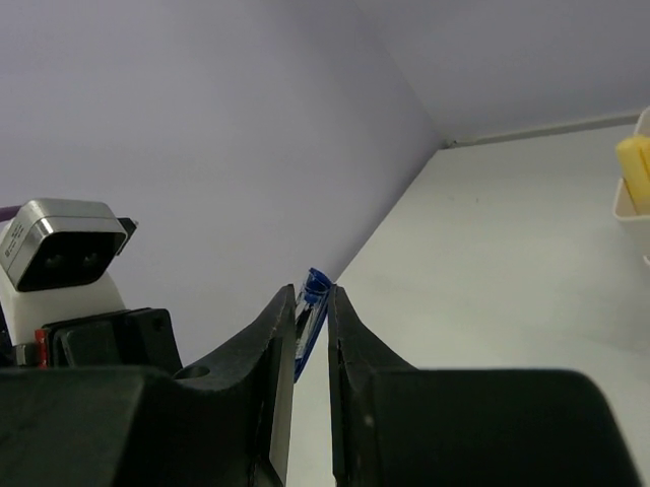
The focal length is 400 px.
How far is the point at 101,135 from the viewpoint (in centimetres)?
53.2

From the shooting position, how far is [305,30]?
66.5cm

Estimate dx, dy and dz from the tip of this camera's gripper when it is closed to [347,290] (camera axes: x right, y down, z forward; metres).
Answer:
(0.039, 0.053, 0.509)

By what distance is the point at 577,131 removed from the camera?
1.829 feet

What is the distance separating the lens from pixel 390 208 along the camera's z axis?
78.4cm

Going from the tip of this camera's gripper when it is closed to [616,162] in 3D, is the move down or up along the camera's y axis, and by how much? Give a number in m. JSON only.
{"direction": "up", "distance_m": 0.117}

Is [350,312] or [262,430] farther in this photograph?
[350,312]

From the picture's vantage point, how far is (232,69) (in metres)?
0.612

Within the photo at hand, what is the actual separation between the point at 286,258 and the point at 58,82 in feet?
1.309

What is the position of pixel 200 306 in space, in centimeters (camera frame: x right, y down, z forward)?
(-19.5, 9.3, 61.9)

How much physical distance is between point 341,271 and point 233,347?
2.135 feet

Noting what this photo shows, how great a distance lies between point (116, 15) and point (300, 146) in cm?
31.2

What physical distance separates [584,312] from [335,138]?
48.1 centimetres

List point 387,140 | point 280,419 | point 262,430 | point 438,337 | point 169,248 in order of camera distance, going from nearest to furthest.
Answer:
point 262,430
point 280,419
point 438,337
point 169,248
point 387,140

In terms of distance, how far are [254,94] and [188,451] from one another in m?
0.651

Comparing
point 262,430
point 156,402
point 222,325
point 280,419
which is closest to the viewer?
point 156,402

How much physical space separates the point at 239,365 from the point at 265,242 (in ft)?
1.937

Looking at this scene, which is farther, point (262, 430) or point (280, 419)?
point (280, 419)

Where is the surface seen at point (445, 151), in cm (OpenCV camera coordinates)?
(22.4, -18.0, 76.0)

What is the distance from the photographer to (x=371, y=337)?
0.097 m

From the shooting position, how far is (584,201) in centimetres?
45.7

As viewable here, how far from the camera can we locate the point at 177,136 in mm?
580

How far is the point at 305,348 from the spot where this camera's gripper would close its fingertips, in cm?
1.9

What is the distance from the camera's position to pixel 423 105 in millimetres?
784

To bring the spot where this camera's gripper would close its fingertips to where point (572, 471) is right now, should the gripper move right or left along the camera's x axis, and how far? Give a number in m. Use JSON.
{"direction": "right", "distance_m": 0.023}

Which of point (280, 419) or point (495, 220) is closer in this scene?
point (280, 419)

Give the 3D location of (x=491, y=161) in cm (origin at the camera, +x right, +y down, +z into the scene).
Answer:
(26.2, -13.5, 63.8)
